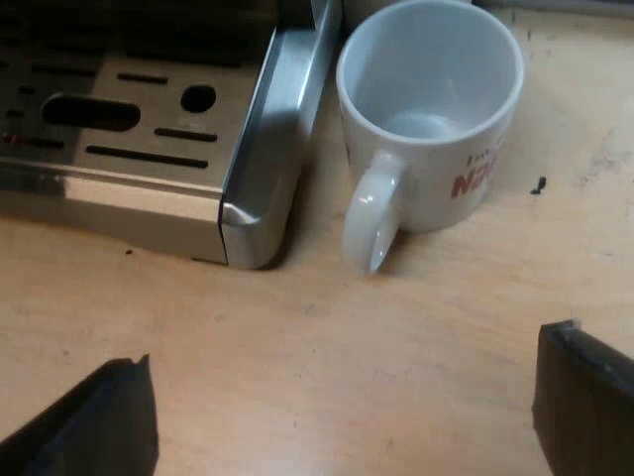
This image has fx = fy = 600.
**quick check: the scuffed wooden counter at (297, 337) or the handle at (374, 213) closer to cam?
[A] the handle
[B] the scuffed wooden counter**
A

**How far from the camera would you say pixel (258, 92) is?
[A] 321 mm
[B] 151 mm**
A

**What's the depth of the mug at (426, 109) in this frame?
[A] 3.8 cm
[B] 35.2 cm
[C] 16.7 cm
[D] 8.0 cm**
B

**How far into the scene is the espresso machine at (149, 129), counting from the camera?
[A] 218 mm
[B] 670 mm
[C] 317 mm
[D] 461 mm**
C

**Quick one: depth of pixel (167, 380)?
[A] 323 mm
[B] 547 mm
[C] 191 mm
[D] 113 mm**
A

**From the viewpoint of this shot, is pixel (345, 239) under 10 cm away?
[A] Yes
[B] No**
B

